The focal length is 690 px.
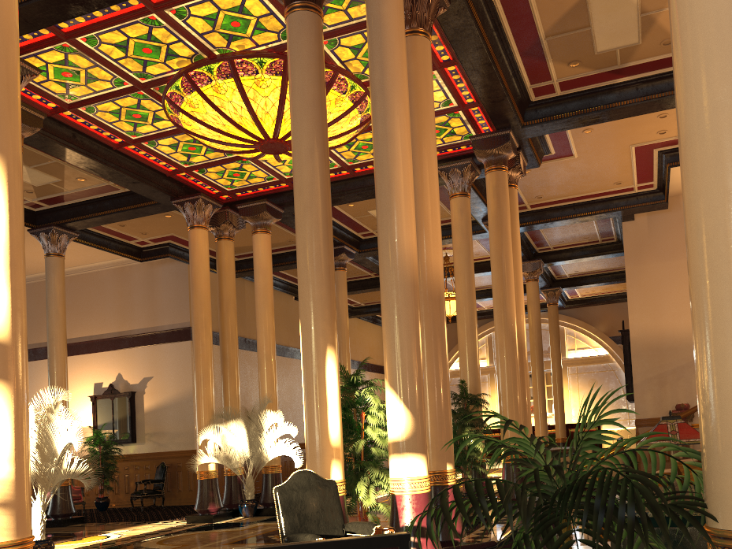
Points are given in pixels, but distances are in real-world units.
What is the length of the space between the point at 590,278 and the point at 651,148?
10.2 m

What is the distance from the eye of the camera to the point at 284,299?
2173cm

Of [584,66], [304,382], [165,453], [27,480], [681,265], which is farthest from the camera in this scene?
[165,453]

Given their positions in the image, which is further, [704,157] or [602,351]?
[602,351]

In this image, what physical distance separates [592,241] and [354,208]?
23.5 feet

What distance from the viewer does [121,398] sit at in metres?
17.6

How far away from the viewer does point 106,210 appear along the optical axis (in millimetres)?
13949

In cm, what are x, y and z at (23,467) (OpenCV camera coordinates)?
(-156, 89, 317)

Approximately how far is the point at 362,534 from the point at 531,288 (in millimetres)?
15035

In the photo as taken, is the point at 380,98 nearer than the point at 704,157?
No

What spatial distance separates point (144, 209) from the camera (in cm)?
1377

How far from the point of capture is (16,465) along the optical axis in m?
3.14

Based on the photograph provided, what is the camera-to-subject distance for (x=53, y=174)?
12.8 meters

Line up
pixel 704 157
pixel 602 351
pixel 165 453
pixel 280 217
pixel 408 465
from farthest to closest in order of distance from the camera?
pixel 602 351 > pixel 165 453 > pixel 280 217 > pixel 408 465 > pixel 704 157

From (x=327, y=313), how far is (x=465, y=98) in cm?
542

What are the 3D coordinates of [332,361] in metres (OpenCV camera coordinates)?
(-0.30, 0.80, 6.32)

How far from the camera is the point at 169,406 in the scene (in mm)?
17023

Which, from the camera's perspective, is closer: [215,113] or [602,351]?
[215,113]

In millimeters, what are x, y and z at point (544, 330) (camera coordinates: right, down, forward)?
(7129, 2180, 27006)

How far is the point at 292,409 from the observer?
21121 millimetres

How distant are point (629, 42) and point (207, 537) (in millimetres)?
8874

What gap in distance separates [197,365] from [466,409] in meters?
5.10

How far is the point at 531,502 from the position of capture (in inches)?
84.9
